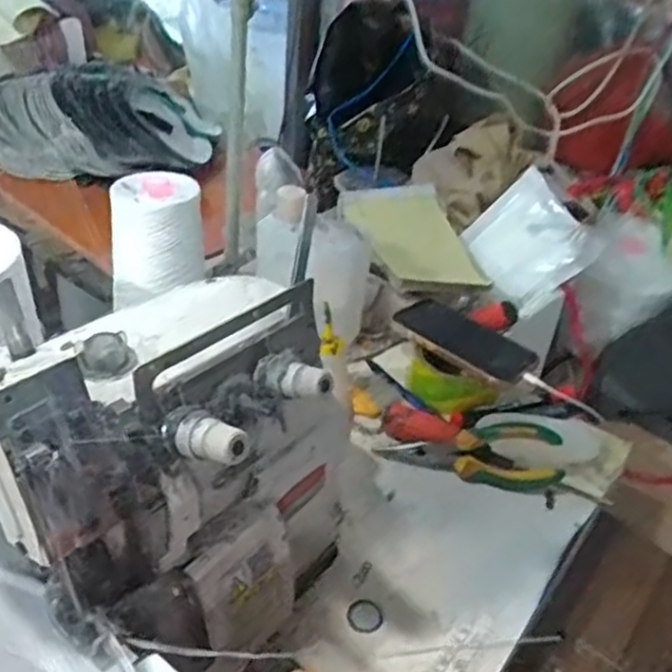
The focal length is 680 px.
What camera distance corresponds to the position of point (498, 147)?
0.929 m

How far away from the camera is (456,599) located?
1.644 feet

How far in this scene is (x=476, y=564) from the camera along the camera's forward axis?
539 millimetres

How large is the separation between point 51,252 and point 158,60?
972mm

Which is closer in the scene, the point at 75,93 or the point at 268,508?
the point at 268,508

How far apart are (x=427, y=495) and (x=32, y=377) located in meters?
0.375

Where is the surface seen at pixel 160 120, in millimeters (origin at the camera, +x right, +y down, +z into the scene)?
(-312, -385, 1207)

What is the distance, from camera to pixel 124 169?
4.042 feet

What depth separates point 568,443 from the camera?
2.054 feet

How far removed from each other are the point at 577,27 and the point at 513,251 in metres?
0.449

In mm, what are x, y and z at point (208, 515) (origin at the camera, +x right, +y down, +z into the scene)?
(-72, 102, 385)

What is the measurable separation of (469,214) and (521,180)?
0.479ft

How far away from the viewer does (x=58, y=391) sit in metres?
0.302

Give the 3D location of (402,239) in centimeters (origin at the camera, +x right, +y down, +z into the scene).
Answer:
(8.1, -11.6, 82.0)

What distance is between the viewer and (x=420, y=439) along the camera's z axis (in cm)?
61.2

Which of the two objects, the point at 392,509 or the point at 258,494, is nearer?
the point at 258,494

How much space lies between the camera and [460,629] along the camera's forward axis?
482 mm

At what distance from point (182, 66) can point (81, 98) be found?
0.713 meters

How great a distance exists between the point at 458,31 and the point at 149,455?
37.78 inches

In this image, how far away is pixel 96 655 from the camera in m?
0.324

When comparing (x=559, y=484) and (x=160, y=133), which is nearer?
(x=559, y=484)

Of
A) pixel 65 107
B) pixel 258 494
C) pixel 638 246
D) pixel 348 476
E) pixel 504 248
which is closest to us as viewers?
pixel 258 494

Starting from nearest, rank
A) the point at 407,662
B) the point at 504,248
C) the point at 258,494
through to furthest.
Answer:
1. the point at 258,494
2. the point at 407,662
3. the point at 504,248
